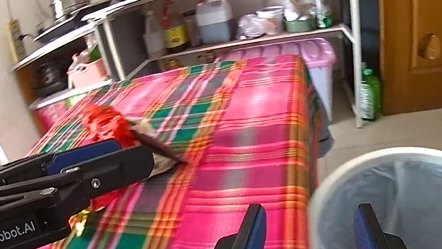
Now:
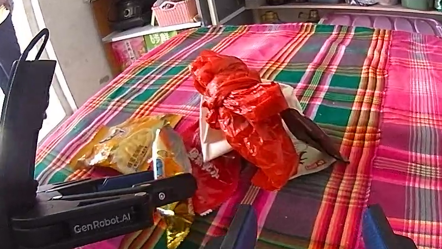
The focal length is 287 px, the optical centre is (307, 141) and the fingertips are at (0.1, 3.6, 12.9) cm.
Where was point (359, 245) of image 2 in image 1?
[184, 210]
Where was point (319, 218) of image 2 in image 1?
[163, 199]
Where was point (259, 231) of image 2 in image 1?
[128, 214]
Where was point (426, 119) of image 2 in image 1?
[253, 122]
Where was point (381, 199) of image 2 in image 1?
[203, 181]
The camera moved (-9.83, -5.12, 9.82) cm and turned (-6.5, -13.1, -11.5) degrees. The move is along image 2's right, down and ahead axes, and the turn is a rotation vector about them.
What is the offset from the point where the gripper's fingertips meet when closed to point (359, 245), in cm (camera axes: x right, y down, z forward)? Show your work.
Match in image 1: (184, 210)
Lens distortion: too large to triangulate
Depth ≈ 17.8 cm
Right of the camera ≈ 3.4 cm
Down from the camera ≈ 6.8 cm
Offset = (right, down, depth) - fingertips = (3.4, 6.8, 17.8) - (0.1, 3.6, 12.9) = (3.3, 3.2, 4.9) cm
Is that point where the fingertips would close? no
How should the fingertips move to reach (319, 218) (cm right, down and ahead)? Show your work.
Match in image 1: (163, 199)
Lens distortion: too large to triangulate
Depth ≈ 19.9 cm
Right of the camera = (x - centre x) * depth / focal length = (319 - 307) * 19.9 / 287 = 0.8 cm
Down from the camera = (y - centre y) * depth / focal length = (218 - 141) * 19.9 / 287 = 5.3 cm
Offset = (right, down, depth) - fingertips = (0.8, 5.3, 19.9) - (0.1, 3.6, 12.9) = (0.7, 1.7, 7.0) cm
Is that point where the fingertips would close? no
